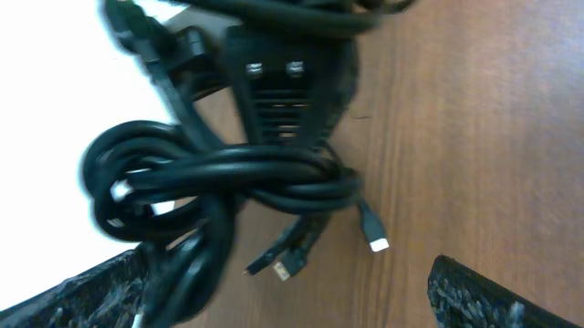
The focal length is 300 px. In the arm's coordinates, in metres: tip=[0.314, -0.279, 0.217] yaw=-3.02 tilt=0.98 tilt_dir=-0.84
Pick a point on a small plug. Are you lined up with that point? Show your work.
Small plug: pixel (371, 224)
Where the gripper would land if lowered straight down: (455, 260)
Gap right in the picture ≈ -0.074 m
Gap up in the picture ≈ 0.034 m
Picture right, in the arm's axes = (cos(yaw), sin(yaw)) = (cos(-3.02), sin(-3.02)) = (-0.993, -0.121)
Picture up, in the arm's axes = (-sin(yaw), cos(yaw)) = (0.121, -0.993)
Move = gap right × picture right + gap up × picture up = -0.074 × (-0.993, -0.121) + 0.034 × (0.121, -0.993) = (0.078, -0.025) m
Goal = tip + move = (0.314, -0.279) + (0.078, -0.025) = (0.392, -0.304) m
Length of the move = √(0.078² + (-0.025)²) = 0.082 m
Lined up (within 0.02 m)? 0.082 ≥ 0.02, so no
